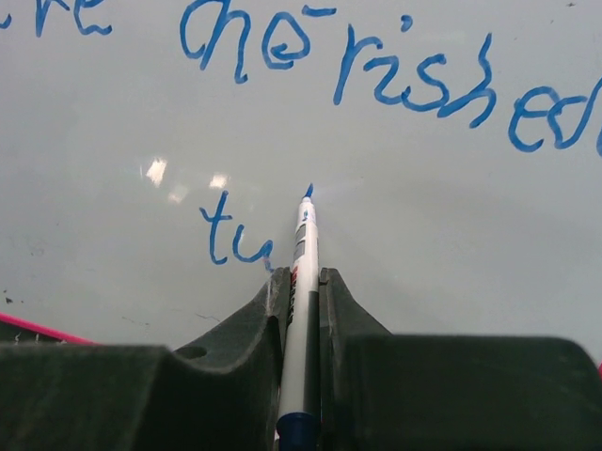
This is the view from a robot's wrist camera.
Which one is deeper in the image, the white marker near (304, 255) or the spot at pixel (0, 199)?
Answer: spot at pixel (0, 199)
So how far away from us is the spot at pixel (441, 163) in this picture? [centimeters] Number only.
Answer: 18.0
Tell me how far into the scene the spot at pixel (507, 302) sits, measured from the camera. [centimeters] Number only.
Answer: 19.4
